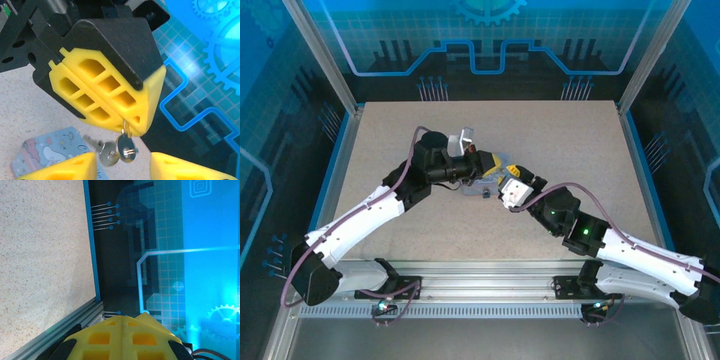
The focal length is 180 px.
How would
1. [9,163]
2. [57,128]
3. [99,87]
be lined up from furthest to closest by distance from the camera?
[57,128], [9,163], [99,87]

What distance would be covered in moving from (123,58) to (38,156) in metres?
0.302

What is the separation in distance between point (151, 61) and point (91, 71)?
32 mm

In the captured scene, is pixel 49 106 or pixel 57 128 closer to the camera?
pixel 57 128

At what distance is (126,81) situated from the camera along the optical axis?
0.081 metres

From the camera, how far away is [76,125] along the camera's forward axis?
1.735 ft

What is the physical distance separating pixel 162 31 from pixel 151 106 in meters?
0.630

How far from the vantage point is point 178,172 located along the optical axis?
70 millimetres

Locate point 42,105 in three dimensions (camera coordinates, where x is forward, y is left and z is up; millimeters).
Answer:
(495, 218, -43)

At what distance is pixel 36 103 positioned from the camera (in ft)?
1.602

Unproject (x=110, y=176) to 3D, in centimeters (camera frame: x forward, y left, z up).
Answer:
(47.6, 2.7, -23.6)

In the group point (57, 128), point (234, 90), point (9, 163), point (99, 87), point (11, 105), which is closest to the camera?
point (99, 87)

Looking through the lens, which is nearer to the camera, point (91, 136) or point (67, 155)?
point (67, 155)

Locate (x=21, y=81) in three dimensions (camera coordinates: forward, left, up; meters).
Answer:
(0.505, 0.281, 0.024)

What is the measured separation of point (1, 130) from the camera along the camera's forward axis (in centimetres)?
37.2

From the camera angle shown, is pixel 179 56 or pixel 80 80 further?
pixel 179 56

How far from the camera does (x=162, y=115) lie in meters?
0.668

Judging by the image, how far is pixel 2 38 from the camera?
9.0cm

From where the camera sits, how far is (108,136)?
1.923 feet

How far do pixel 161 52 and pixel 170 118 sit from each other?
246 millimetres

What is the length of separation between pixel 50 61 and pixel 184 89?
59.9 centimetres

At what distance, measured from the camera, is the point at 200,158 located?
597 millimetres

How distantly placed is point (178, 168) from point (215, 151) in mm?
606
